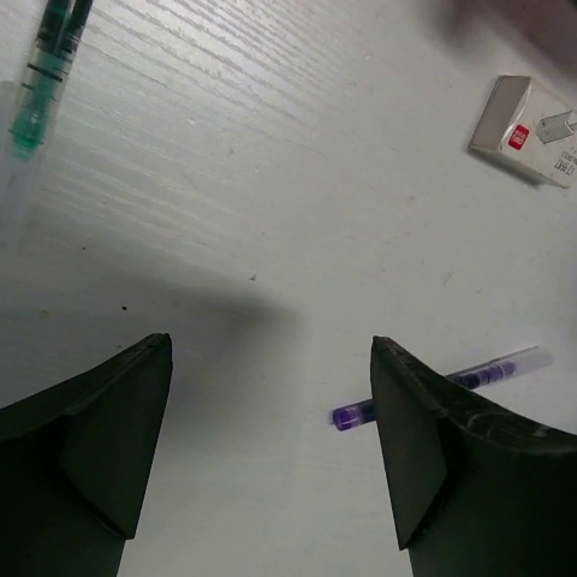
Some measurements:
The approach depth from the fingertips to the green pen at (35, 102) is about 0.04 m.
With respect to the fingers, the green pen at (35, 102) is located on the left.
